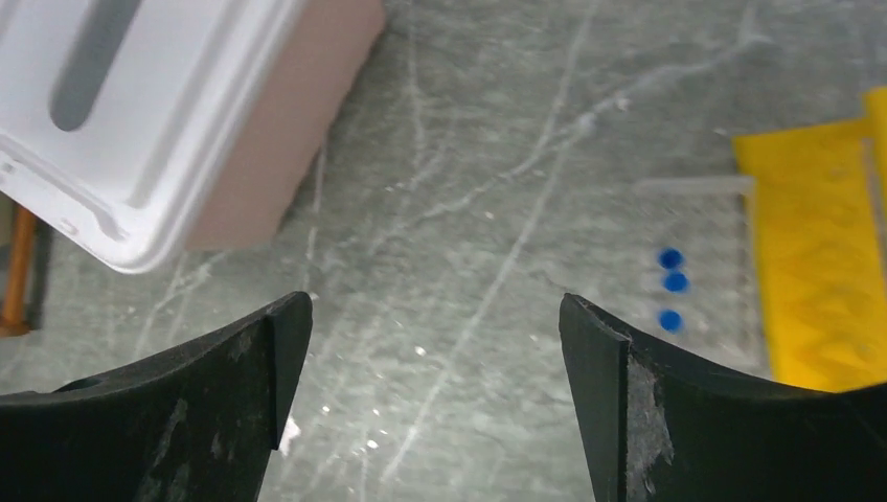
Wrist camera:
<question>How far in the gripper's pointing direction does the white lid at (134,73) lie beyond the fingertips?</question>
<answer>roughly 18.2 cm</answer>
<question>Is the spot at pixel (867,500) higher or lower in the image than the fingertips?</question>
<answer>lower</answer>
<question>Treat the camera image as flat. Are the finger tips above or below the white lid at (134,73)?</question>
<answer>below</answer>
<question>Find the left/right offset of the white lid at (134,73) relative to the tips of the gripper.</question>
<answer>19.3 cm to the left</answer>
